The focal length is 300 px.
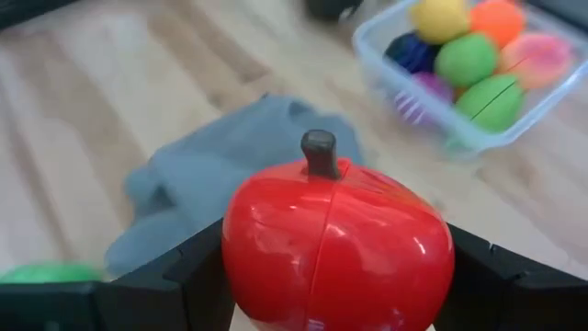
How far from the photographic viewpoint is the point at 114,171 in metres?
0.292

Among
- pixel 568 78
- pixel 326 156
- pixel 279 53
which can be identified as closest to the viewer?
pixel 326 156

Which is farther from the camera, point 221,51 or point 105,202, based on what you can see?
point 221,51

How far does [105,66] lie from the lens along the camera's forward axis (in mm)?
362

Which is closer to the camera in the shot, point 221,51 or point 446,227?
point 446,227

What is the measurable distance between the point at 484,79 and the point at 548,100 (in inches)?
1.98

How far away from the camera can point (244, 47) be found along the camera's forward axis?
37.5 cm

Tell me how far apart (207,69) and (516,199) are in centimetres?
35.3

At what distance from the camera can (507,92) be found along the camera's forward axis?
0.256 metres

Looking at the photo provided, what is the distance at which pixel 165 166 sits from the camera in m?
0.232

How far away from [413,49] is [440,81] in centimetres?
4.2

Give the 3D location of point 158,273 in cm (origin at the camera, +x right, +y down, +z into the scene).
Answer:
(-2.8, 2.2, 6.1)

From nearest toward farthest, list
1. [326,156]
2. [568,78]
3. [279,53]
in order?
[326,156], [568,78], [279,53]

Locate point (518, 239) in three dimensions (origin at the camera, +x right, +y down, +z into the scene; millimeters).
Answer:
(192, 62, 254)

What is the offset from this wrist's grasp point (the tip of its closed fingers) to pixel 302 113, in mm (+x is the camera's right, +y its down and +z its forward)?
(-4, -66, 155)

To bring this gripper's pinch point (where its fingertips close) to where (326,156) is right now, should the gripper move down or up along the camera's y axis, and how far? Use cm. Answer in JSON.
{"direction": "up", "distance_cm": 2.1}

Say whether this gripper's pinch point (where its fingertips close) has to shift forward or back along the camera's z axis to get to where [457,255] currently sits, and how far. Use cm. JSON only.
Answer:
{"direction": "back", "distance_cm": 3.8}

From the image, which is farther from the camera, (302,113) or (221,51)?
(221,51)

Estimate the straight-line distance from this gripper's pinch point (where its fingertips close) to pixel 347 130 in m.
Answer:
0.164

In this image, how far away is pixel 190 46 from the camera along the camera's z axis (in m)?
0.377

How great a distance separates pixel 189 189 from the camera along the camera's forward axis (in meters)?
0.210

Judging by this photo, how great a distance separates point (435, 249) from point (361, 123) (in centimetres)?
26.5

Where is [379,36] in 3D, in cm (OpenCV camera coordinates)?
(8.6, -13.2, 30.0)

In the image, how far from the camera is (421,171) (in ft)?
0.940

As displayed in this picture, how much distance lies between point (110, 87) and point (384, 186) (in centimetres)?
37.6

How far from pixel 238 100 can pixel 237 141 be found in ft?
0.279

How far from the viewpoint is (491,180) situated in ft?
0.922
